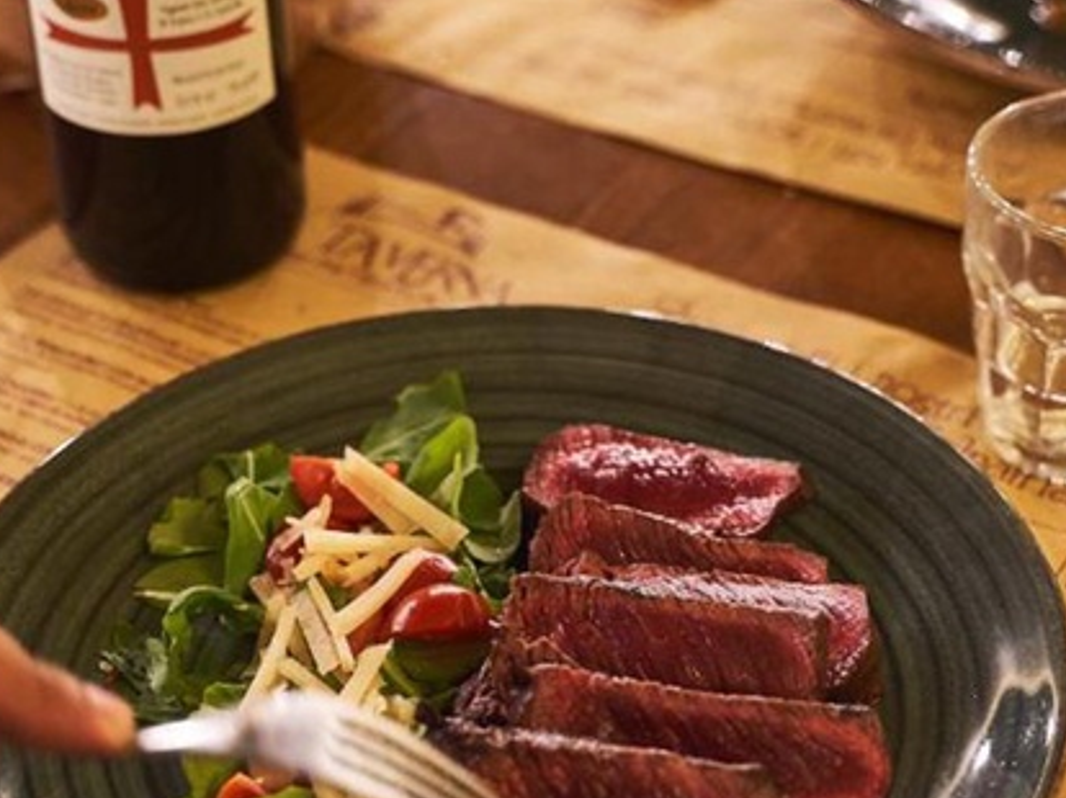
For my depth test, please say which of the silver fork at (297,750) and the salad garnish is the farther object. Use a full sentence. Looking at the silver fork at (297,750) and the salad garnish, the one further back is the salad garnish.
